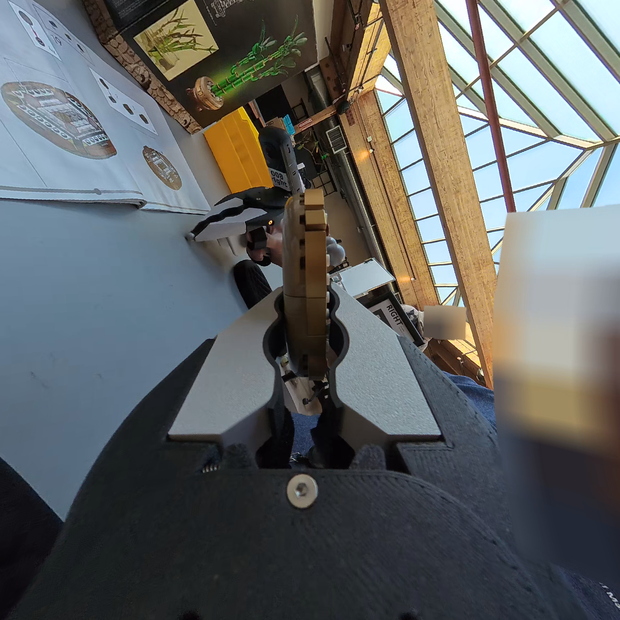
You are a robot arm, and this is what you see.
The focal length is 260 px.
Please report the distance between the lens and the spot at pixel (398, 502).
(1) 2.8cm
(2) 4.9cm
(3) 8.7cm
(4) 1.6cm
(2)
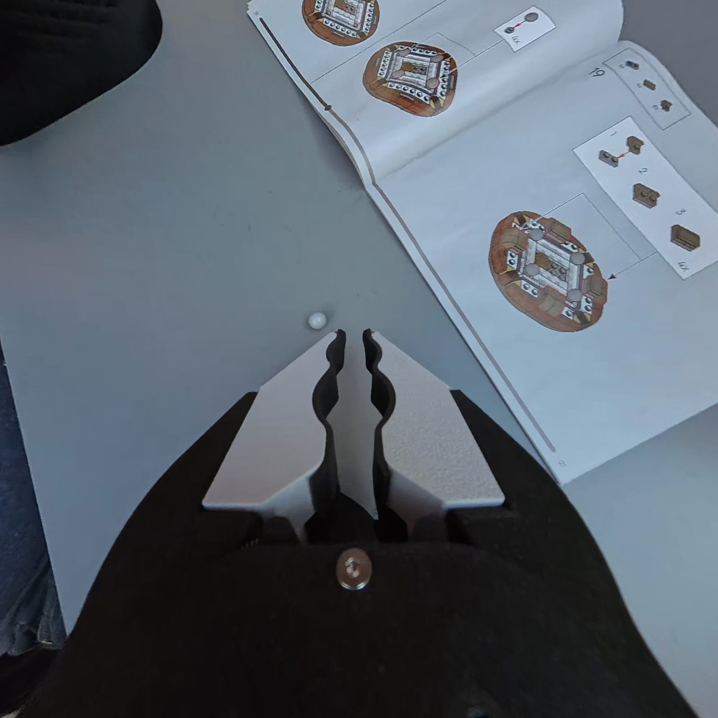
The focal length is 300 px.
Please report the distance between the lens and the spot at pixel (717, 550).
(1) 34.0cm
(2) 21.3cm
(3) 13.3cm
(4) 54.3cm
(3)
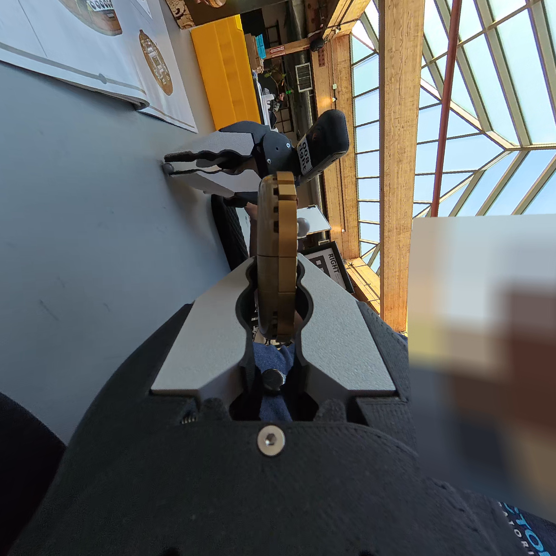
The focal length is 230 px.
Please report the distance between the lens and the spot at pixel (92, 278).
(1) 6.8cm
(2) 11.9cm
(2)
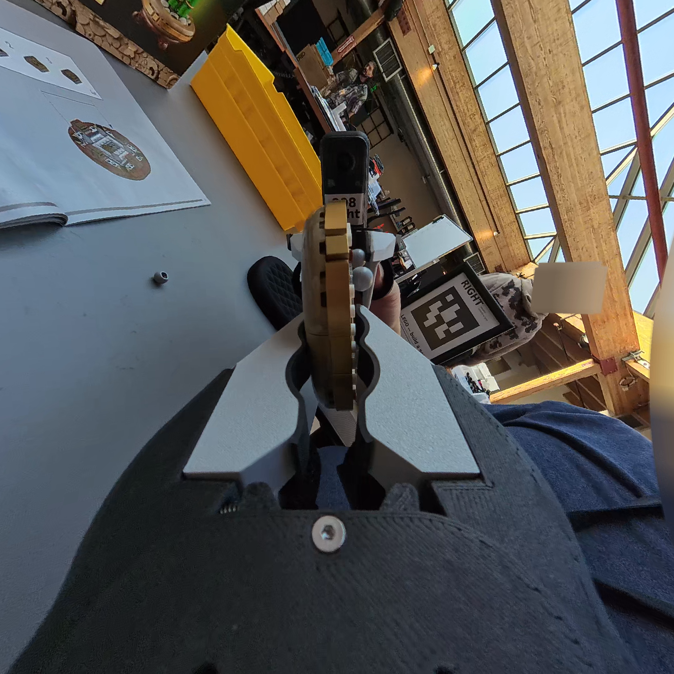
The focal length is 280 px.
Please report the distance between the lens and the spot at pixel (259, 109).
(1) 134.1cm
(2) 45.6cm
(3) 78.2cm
(2)
